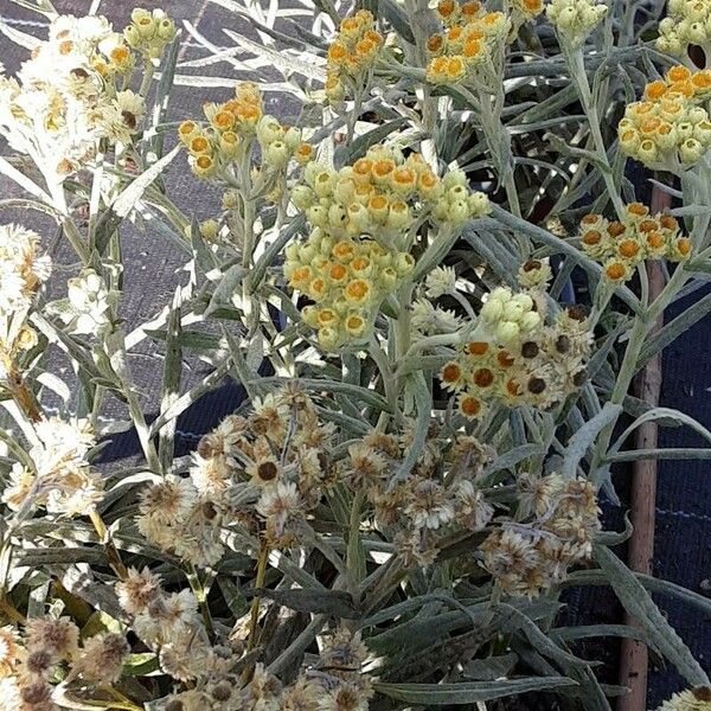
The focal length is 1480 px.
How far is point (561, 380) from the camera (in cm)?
47.6
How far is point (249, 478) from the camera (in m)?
0.468
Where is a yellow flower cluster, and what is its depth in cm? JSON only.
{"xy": [384, 196], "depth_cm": 46.1}
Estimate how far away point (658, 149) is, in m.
0.522
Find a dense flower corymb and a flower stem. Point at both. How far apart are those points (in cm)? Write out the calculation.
Dense flower corymb: at (632, 241), depth ≈ 53.2 cm
Flower stem: at (257, 599), depth ≈ 49.2 cm
Offset in the image plane ≈ 18.0 cm
Depth offset = 53.2 - 49.2 = 4.0 cm
Total distance = √(offset in the image plane² + depth offset²) = √(18.0² + 4.0²) = 18.4 cm
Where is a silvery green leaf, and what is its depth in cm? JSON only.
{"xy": [468, 691], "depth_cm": 51.3}
